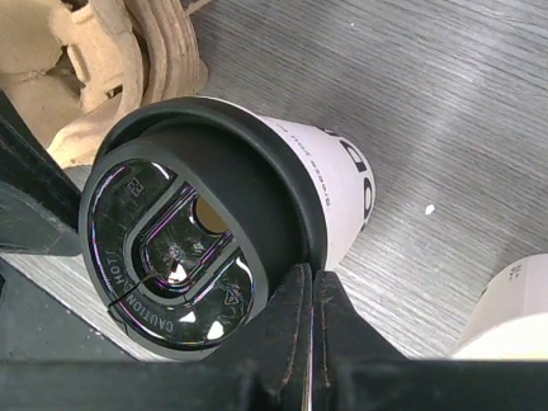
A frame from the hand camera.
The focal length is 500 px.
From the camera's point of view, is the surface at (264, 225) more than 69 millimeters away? yep
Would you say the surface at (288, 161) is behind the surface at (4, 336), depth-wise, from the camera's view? nope
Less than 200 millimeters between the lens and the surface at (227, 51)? nope
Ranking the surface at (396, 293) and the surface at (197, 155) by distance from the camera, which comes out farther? The surface at (396, 293) is more distant.
